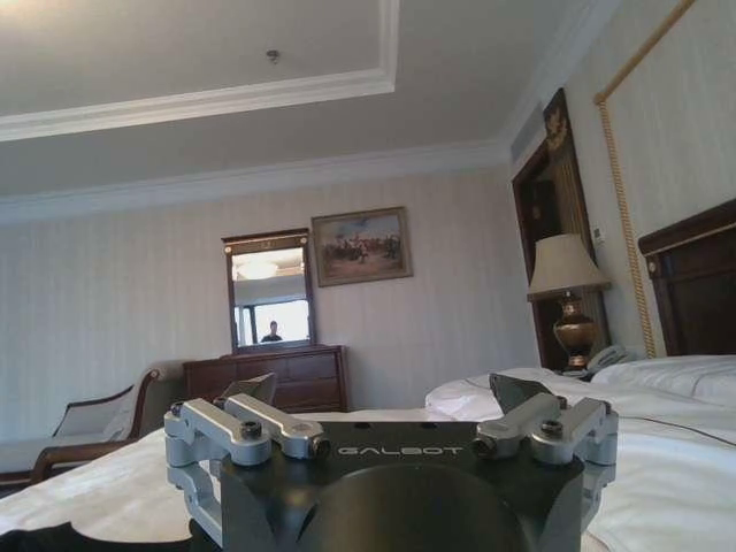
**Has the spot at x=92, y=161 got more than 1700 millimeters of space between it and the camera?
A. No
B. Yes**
B

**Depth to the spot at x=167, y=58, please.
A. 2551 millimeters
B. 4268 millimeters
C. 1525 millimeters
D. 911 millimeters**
A

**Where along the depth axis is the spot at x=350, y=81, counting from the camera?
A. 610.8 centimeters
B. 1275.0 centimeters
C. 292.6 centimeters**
C

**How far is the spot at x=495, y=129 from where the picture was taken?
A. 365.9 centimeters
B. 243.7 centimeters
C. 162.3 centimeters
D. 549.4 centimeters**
A

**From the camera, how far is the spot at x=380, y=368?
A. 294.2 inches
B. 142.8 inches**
B

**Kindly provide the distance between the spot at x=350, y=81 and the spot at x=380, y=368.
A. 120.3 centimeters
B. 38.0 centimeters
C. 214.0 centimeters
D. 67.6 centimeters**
C

